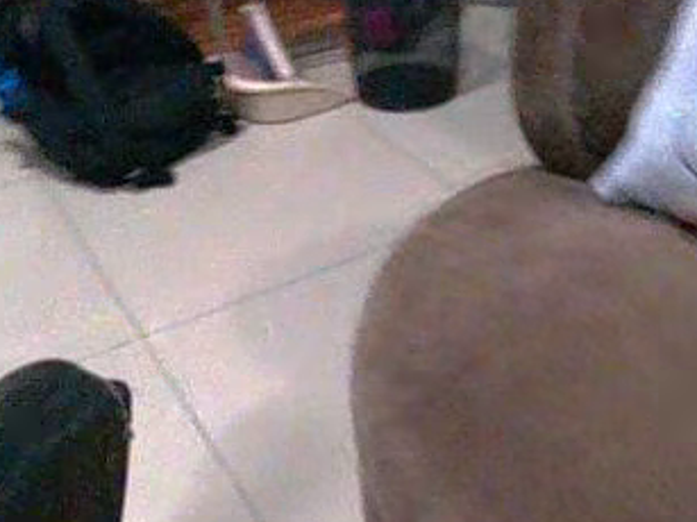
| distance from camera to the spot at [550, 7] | 670 millimetres. |
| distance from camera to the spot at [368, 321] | 610 millimetres. |
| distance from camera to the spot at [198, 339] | 1172 millimetres. |
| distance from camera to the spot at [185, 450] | 1011 millimetres. |
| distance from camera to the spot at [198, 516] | 932 millimetres. |
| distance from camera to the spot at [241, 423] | 1036 millimetres. |
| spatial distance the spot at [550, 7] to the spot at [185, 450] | 616 millimetres. |
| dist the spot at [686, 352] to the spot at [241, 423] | 641 millimetres. |
